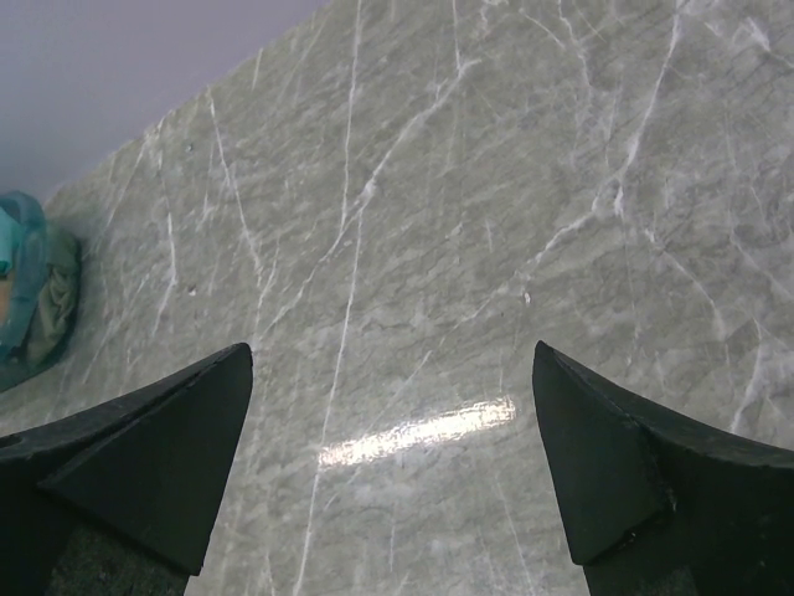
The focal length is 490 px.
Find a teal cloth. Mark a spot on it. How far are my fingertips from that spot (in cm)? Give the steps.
Where the fingertips would meet: at (389, 356), depth ≈ 14.9 cm
Teal cloth: at (9, 229), depth ≈ 57.4 cm
Forward = object depth − fingertip depth = 57.4 − 14.9 = 42.5 cm
Right of the fingertips ≈ -46.9 cm
Down from the fingertips ≈ -9.8 cm
Distance = √(forward² + right² + down²) = √(42.5² + (-46.9)² + (-9.8)²) = 64.0 cm
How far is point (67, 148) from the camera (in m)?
0.685
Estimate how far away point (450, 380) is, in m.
0.361
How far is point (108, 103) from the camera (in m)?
0.631
